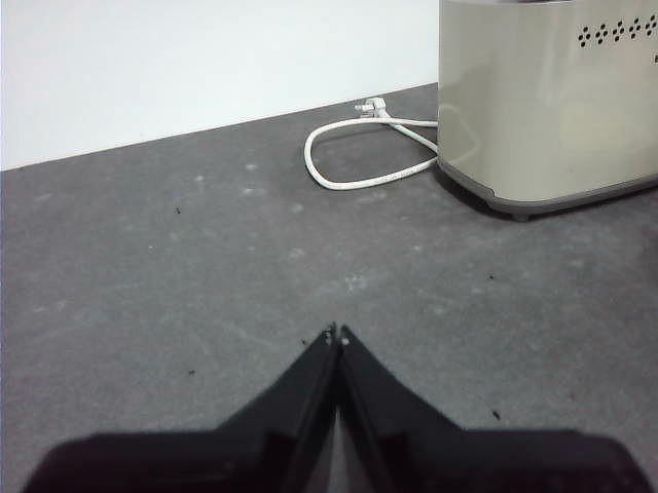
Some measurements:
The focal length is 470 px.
Please give distance of the toaster at pixel x=546, y=97 from the spot at pixel x=206, y=413. In millimeters, please.
=> 312
From this vantage point, how far off is the spot at pixel x=206, y=413? In millimeters, please.
=> 268
I need to know: is the toaster at pixel x=546, y=97 nearer the camera than the spot at pixel x=187, y=201 is?
=> yes
does the spot at pixel x=130, y=297 sit closer to the lens than the spot at pixel x=362, y=410 does
=> no
Is it the case that the spot at pixel x=157, y=198 is closer to the camera than the spot at pixel x=359, y=278?
=> no
